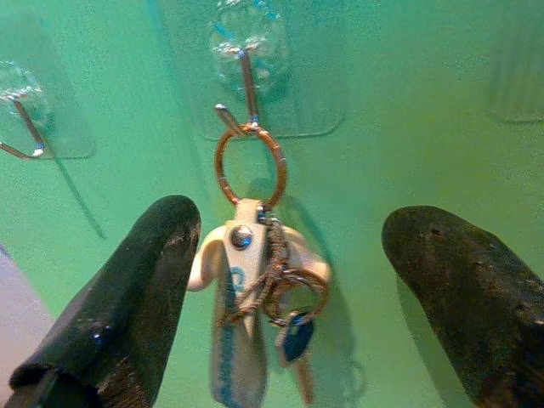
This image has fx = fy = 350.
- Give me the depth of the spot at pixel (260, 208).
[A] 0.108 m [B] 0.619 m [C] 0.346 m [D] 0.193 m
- A
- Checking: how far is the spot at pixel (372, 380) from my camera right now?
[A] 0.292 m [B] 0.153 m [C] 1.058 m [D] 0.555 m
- B
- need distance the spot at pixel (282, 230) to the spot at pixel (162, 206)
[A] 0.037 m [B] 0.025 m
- A
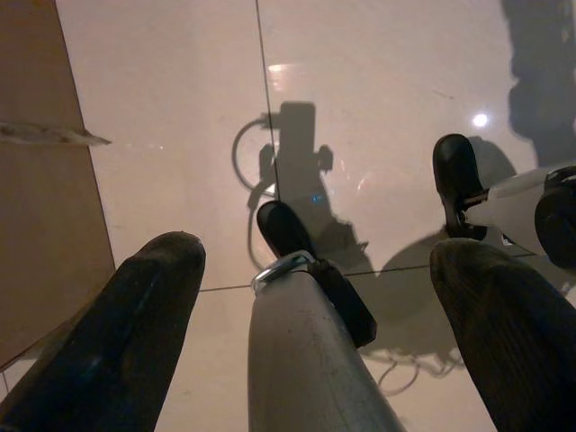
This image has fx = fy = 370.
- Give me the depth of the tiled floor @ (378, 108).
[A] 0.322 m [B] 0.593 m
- B
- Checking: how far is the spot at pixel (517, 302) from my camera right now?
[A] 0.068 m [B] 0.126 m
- A
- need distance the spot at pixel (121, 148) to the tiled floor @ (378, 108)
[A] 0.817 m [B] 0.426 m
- B
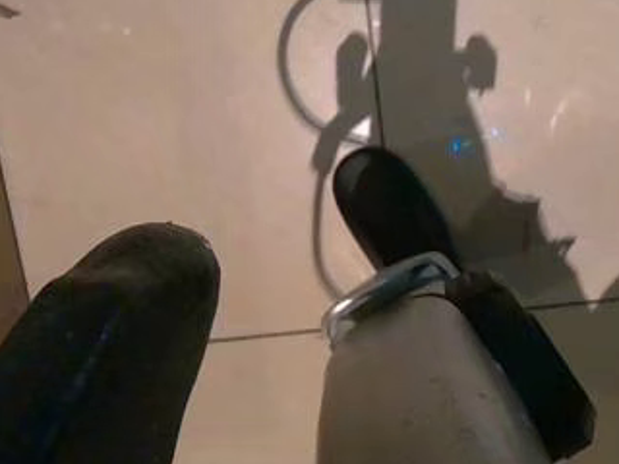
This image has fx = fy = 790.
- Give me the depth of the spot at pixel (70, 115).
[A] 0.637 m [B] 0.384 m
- A
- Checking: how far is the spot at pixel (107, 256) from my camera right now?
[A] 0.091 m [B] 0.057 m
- A
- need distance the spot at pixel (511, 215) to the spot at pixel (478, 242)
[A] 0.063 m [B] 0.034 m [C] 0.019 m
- B
